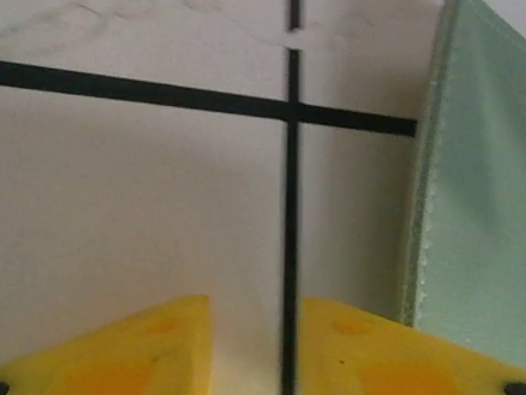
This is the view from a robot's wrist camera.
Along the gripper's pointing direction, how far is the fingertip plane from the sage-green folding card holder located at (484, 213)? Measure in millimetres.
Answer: 17
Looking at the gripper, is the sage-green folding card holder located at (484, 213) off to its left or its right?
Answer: right
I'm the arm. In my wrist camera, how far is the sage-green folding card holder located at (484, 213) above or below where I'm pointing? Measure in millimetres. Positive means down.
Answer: -11
